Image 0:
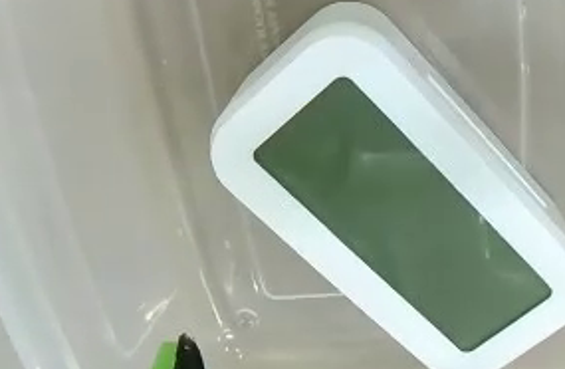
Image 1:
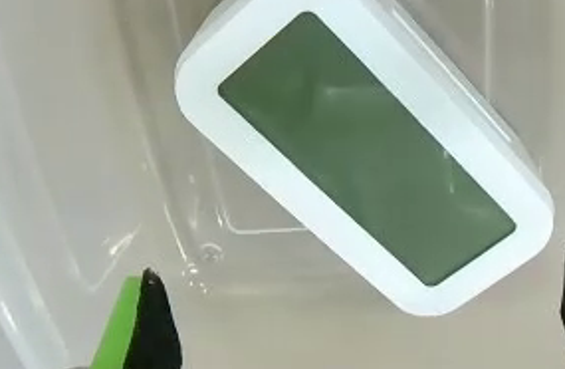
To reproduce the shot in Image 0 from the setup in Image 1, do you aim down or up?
up
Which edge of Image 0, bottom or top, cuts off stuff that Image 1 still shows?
bottom
